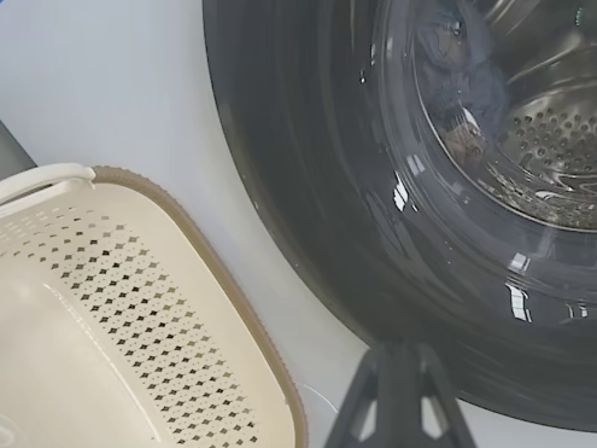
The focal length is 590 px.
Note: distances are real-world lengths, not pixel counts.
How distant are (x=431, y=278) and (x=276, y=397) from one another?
192mm

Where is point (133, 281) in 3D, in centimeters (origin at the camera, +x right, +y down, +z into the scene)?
(-13.2, 4.9, 51.9)

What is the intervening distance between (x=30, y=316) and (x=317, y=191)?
28.1 centimetres

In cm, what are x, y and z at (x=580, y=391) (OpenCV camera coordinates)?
(19.0, 11.5, 37.0)

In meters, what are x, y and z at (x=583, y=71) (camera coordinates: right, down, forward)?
(0.172, -0.093, 0.339)

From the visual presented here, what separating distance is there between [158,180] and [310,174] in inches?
6.12

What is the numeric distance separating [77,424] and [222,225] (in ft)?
0.677

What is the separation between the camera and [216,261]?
1.620ft

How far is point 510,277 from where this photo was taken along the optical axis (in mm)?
390

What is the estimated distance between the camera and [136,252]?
503 millimetres

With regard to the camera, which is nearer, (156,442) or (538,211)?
(538,211)

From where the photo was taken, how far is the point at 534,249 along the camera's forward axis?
1.284ft

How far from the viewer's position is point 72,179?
1.420 ft

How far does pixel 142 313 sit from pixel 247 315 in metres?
0.094

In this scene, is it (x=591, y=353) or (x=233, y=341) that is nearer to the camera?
(x=591, y=353)

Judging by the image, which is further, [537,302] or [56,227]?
[56,227]

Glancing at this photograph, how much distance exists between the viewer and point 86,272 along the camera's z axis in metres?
0.526

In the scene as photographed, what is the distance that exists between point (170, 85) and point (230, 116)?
7.6cm

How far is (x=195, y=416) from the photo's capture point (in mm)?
544

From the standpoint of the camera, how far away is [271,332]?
52.5cm

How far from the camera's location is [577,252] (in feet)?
1.244
